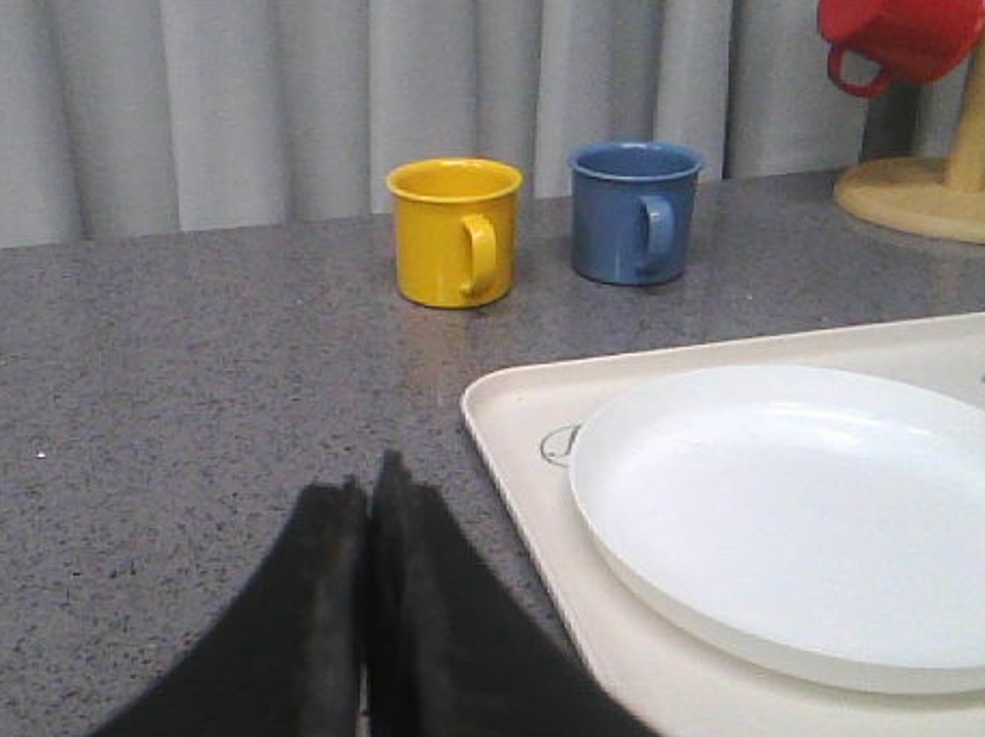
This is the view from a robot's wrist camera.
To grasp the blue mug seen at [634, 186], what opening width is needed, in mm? 65 mm.
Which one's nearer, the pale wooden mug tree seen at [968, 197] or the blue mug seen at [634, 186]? The blue mug.
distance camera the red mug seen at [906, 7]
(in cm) 61.6 cm.
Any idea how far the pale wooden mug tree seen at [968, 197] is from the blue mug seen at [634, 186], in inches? 10.6 in.
